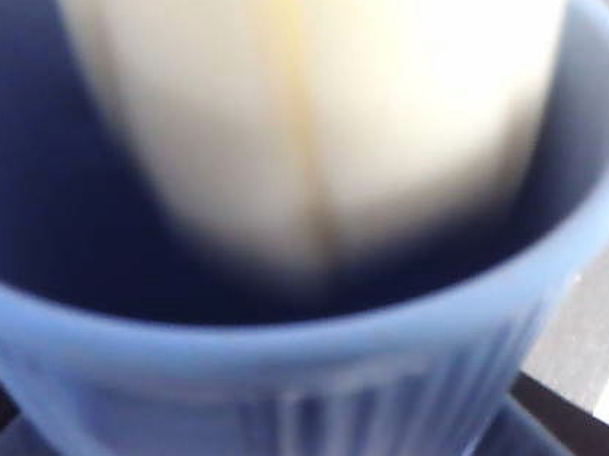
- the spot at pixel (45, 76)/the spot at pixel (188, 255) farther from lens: spot at pixel (188, 255)
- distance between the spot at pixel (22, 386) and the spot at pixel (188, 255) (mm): 68
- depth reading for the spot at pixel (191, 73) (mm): 106
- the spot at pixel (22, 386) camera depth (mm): 64
